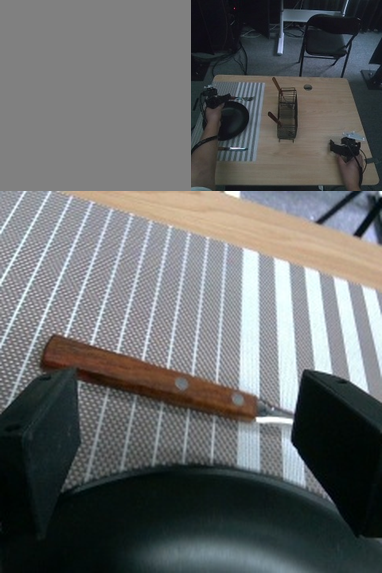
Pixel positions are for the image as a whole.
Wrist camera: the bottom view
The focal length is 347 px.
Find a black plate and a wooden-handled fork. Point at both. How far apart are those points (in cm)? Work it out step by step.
Black plate: pixel (209, 525), depth ~ 11.6 cm
Wooden-handled fork: pixel (153, 381), depth ~ 15.4 cm
Gap across the image ~ 5.2 cm
Depth gap = 15.4 - 11.6 = 3.8 cm
Total distance = sqrt(gap across the image**2 + depth gap**2) = sqrt(5.2**2 + 3.8**2) = 6.4 cm
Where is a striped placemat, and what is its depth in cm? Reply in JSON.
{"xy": [153, 287], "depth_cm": 19.4}
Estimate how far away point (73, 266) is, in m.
0.19
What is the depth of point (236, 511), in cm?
11.9
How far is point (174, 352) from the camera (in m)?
0.18
